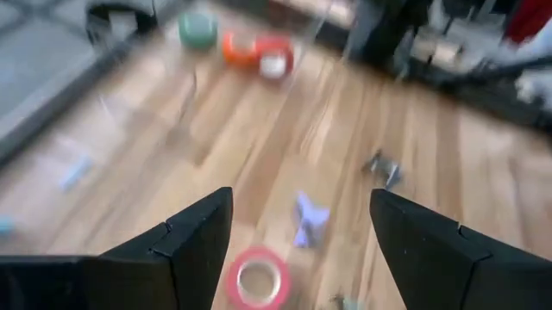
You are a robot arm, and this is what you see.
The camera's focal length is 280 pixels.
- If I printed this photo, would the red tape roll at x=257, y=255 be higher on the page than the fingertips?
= No
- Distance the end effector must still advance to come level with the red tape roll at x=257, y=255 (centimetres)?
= 13.9
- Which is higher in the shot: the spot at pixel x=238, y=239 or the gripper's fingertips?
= The gripper's fingertips
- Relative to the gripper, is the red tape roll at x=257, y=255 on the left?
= Yes
